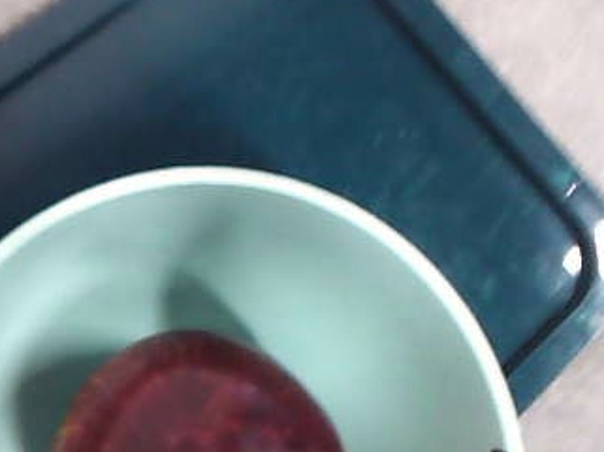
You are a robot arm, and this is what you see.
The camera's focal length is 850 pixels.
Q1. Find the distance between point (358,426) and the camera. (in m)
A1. 0.206m

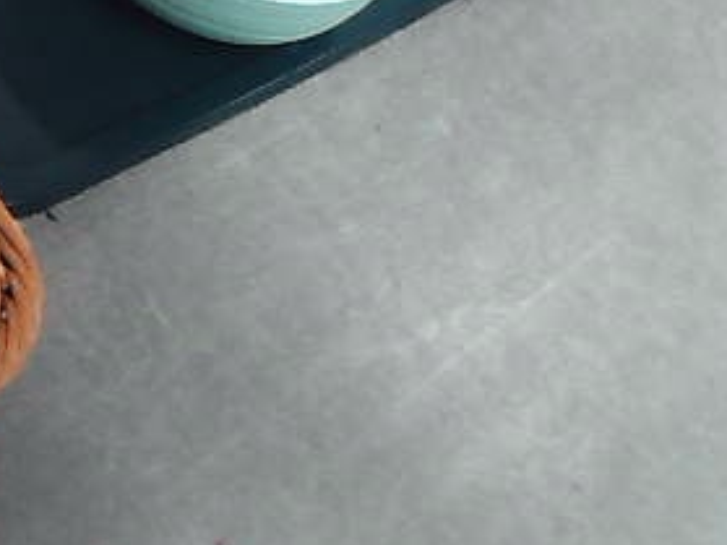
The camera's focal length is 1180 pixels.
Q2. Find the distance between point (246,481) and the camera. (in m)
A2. 0.352m

